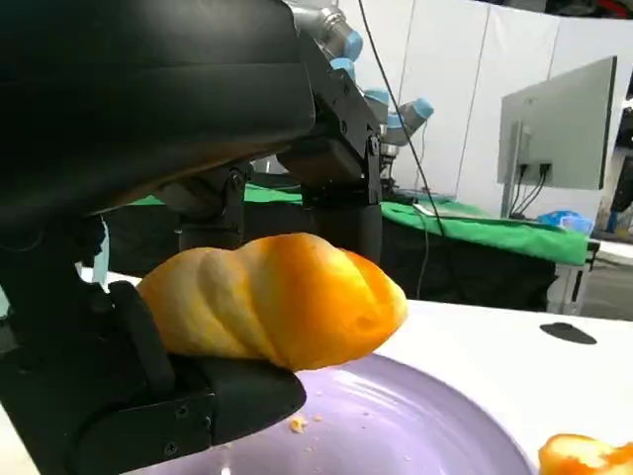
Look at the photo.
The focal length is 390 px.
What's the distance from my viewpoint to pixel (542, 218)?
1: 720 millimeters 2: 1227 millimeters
2
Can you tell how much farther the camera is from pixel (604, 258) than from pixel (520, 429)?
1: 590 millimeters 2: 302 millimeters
1
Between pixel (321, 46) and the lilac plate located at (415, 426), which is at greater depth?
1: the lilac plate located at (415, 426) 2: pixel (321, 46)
2
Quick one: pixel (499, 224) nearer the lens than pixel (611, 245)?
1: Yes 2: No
1
